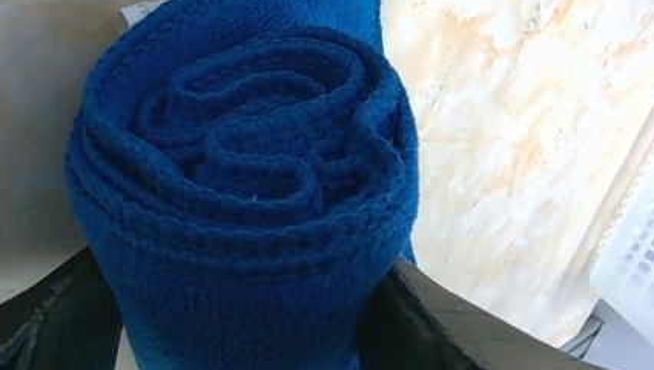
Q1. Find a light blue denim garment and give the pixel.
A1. no light blue denim garment in view

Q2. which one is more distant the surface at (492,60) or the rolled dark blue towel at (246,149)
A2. the surface at (492,60)

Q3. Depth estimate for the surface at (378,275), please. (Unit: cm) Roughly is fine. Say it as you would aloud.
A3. twelve centimetres

